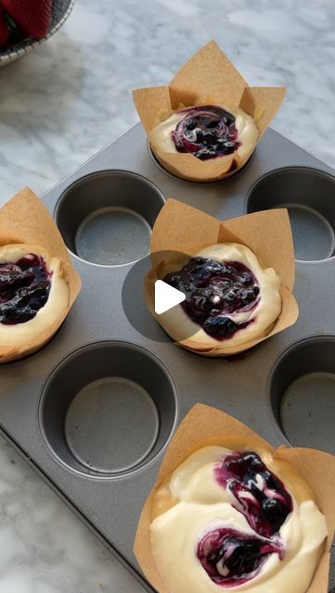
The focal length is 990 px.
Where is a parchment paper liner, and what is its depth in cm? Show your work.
Position in the image: (212, 232)
Endpoints: (151, 235), (292, 276)
Size in pixels = √((292 − 151)² + (276 − 235)²) = 147 px
Actual size ≈ 7.6 cm
Distance from the camera = focal length × actual size ÷ size in pixels = 990 × 7.6 ÷ 147 = 51.2 cm
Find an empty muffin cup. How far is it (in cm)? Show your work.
Position in the image: (108, 410)
Endpoints: (52, 451), (164, 367)
Size in pixels = √((164 − 52)² + (451 − 367)²) = 140 px
Actual size ≈ 7.3 cm
Distance from the camera = focal length × actual size ÷ size in pixels = 990 × 7.3 ÷ 140 = 51.6 cm
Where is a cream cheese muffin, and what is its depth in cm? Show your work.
Position in the image: (236, 525)
Endpoints: (152, 520), (327, 531)
Size in pixels = √((327 − 152)² + (531 − 520)²) = 175 px
Actual size ≈ 7.7 cm
Distance from the camera = focal length × actual size ÷ size in pixels = 990 × 7.7 ÷ 175 = 43.6 cm
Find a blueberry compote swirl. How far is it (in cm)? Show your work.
Position in the image: (259, 514)
Endpoints: (230, 586), (260, 458)
Size in pixels = √((260 − 230)² + (586 − 458)²) = 131 px
Actual size ≈ 5.9 cm
Distance from the camera = focal length × actual size ÷ size in pixels = 990 × 5.9 ÷ 131 = 44.6 cm
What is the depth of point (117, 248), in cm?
57.3
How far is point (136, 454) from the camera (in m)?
0.505
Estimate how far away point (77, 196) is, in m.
0.563
